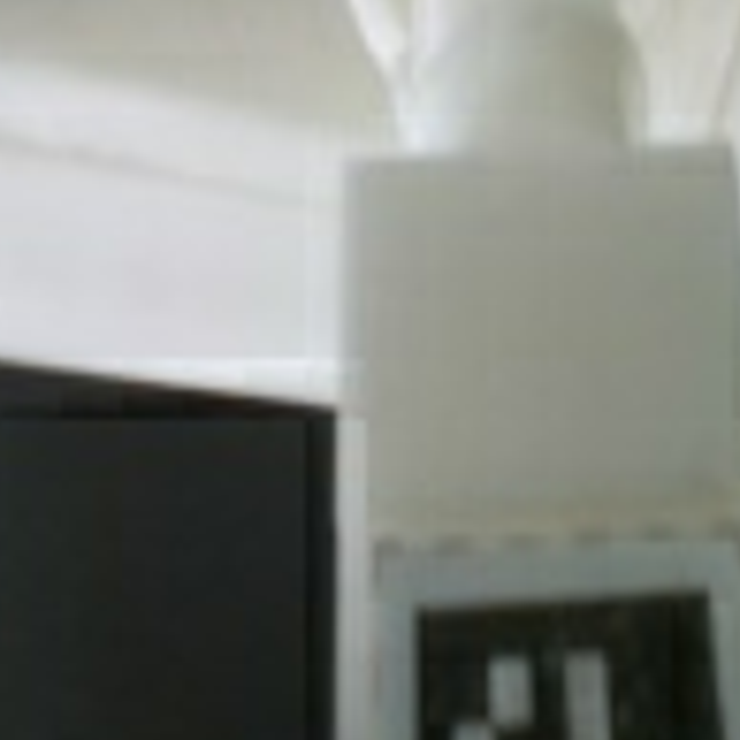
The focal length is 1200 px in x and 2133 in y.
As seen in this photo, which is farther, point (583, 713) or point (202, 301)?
point (202, 301)

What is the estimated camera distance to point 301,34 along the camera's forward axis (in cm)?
13.3

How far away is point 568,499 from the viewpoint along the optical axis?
0.074 meters

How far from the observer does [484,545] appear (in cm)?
7.3

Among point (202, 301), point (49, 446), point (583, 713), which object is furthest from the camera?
point (49, 446)

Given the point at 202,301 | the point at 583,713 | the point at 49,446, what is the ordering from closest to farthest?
1. the point at 583,713
2. the point at 202,301
3. the point at 49,446

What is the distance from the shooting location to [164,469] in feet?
0.685

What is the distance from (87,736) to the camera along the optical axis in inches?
9.81

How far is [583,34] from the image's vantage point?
0.303ft

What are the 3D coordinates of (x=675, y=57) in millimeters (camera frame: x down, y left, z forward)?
(-19, -33, 126)

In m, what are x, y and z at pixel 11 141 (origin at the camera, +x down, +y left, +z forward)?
(-0.014, 0.037, 0.131)

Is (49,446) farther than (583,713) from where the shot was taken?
Yes

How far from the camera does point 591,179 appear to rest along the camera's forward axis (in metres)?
0.080

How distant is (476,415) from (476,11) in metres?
0.025

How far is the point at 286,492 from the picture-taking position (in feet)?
0.694

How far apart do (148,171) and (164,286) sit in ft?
0.034

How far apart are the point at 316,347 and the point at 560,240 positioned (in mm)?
68

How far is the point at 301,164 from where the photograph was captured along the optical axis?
131mm

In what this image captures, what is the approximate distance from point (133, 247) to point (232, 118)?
0.016 m

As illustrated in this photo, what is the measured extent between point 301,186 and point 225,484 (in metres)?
0.082

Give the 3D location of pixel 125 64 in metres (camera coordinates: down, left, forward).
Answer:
(-0.018, 0.025, 0.129)

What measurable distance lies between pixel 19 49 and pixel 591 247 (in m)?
0.072
